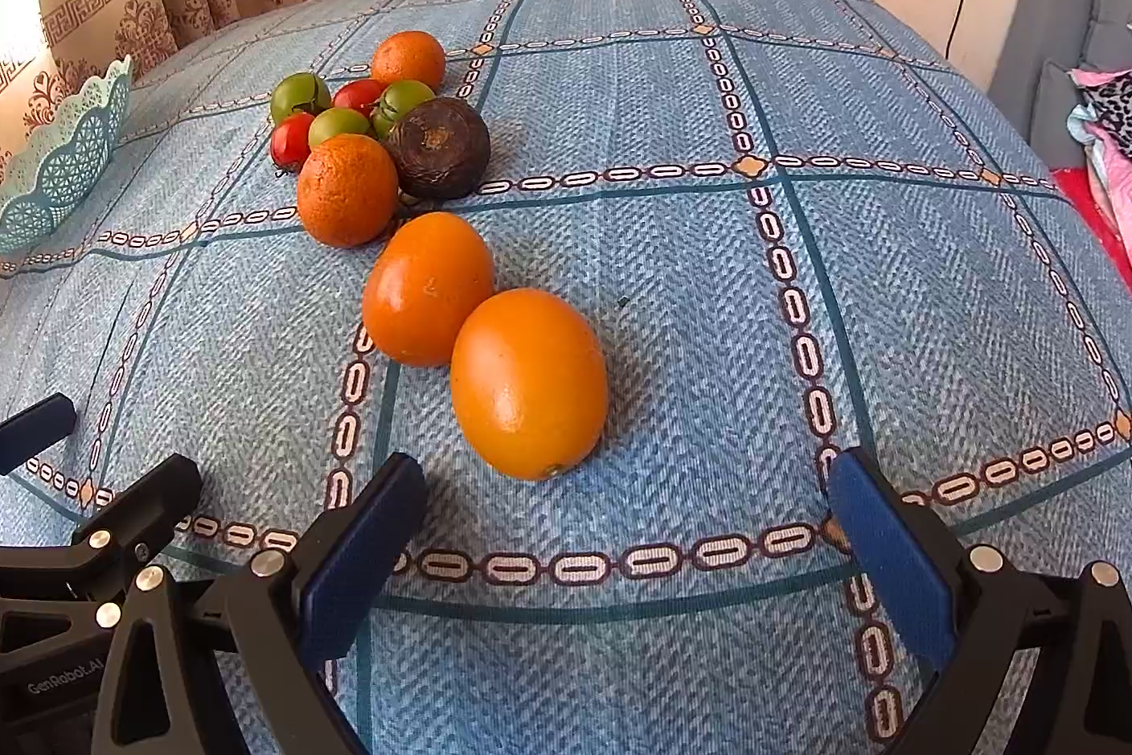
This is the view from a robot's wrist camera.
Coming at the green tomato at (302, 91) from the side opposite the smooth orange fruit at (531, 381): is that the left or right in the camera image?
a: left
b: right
a: left
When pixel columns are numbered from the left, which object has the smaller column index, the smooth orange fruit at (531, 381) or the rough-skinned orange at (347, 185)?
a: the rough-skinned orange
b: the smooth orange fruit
a: the rough-skinned orange
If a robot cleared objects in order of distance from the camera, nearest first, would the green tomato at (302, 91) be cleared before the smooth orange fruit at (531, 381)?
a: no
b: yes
a: no
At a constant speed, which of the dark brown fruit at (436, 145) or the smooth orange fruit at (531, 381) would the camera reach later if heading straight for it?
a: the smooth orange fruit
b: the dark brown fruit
b: the dark brown fruit
